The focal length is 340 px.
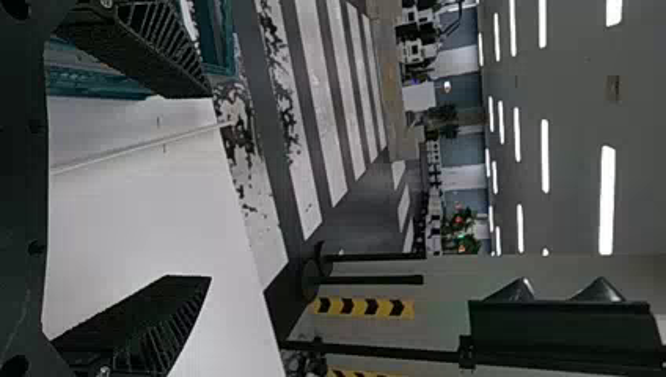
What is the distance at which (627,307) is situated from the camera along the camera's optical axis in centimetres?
142.1

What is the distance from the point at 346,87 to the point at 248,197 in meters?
2.548

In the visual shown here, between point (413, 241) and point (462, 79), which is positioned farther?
point (462, 79)

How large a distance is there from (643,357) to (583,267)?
1.323 m

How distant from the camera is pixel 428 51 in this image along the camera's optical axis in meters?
8.941

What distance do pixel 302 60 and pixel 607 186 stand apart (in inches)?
132.12

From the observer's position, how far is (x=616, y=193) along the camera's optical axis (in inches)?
132.08

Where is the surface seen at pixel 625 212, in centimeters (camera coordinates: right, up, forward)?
(278.1, -24.7, 320.6)

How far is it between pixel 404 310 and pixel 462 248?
26.607ft

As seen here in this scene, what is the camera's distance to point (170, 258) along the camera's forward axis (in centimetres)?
49.9

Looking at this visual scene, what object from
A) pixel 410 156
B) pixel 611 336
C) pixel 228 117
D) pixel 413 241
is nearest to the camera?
pixel 611 336

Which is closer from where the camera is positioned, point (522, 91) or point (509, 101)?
point (522, 91)

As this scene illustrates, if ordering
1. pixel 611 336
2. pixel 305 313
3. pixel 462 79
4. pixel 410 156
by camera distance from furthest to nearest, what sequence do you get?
pixel 462 79 → pixel 410 156 → pixel 305 313 → pixel 611 336

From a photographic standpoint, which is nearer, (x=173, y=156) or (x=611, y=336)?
(x=173, y=156)

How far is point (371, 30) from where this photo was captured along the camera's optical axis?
5.930m

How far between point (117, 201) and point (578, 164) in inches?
202.60

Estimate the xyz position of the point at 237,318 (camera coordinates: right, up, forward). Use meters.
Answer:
(-0.178, -0.245, 0.634)

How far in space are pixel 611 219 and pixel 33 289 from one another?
4.511 m

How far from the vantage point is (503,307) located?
157.9cm

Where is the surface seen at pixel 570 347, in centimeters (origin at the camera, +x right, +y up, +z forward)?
(102.6, -69.6, 145.6)

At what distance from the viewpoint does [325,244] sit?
3097 millimetres

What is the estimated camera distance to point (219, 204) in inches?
24.05

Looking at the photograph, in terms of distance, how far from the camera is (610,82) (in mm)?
3284
